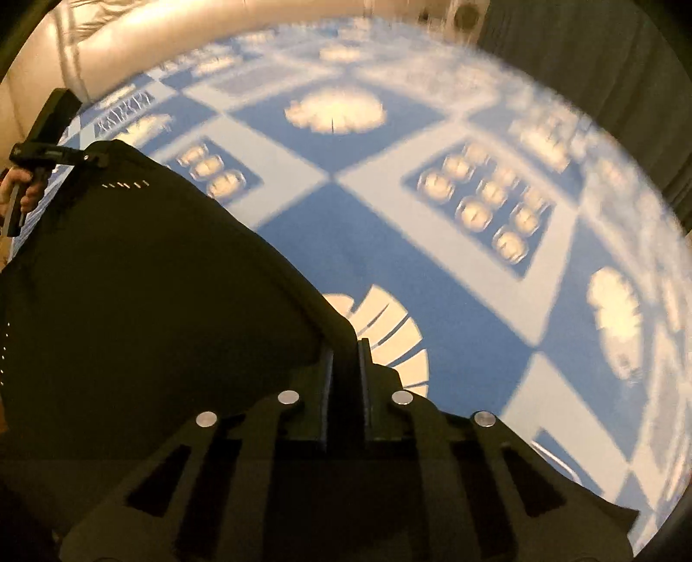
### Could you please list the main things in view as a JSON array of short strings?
["black cloth", "blue and white patterned fabric surface", "dark gripper jaws", "second dark gripper", "part of a hand", "beige padded surface", "dark hanging fabric"]

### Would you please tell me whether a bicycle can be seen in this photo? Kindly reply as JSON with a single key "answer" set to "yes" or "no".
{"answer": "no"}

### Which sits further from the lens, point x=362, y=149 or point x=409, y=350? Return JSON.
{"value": "point x=362, y=149"}

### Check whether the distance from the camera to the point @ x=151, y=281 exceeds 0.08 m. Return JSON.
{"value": true}

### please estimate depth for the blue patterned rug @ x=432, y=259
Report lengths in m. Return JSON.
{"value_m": 0.194}

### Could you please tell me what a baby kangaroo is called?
A baby kangaroo is called a joey.

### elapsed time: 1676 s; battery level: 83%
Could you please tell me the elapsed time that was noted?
1676 s

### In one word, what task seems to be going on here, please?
Folding

